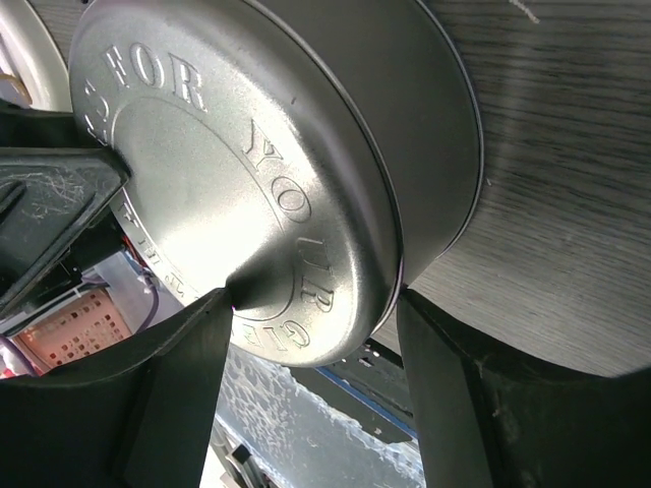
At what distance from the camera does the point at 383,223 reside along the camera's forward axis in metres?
0.10

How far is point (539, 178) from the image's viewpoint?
0.12m

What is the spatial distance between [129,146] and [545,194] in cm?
14.1

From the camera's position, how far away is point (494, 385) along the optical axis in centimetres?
6.6

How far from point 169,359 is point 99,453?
0.03 m

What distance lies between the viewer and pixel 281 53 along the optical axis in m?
0.09

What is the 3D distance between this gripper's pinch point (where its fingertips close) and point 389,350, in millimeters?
106

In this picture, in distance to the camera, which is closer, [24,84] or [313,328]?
[313,328]

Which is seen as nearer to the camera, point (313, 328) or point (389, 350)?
point (313, 328)

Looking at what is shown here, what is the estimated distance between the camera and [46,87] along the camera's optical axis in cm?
33.2

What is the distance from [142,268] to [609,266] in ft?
1.62

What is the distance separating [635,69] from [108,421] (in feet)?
0.44

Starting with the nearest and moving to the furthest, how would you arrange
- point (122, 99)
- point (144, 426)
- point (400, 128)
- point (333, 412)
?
point (144, 426) < point (400, 128) < point (122, 99) < point (333, 412)

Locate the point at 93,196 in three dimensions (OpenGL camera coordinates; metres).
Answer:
(-0.087, 0.020, -0.152)

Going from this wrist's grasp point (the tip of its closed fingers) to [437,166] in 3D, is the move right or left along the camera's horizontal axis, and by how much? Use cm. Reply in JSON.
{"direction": "right", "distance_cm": 3.5}

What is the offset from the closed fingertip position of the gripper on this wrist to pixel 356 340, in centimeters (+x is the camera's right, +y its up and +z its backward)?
(1.3, -1.0, 2.8)

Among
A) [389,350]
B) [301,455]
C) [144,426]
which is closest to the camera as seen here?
[144,426]

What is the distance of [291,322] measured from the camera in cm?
13.3

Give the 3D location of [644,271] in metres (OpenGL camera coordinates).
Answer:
(0.097, -0.007, -0.118)

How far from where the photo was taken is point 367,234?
0.318 feet

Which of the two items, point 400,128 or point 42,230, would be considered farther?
point 42,230

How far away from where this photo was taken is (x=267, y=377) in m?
0.41

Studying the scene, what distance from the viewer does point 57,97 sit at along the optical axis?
34.2 cm

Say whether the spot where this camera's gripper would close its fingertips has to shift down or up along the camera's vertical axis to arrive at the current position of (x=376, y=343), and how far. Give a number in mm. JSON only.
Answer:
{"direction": "down", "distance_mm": 39}

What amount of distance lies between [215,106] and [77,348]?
86.6cm

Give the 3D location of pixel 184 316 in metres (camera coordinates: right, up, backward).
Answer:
(-0.037, -0.019, -0.110)

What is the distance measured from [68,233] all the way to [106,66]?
0.233ft
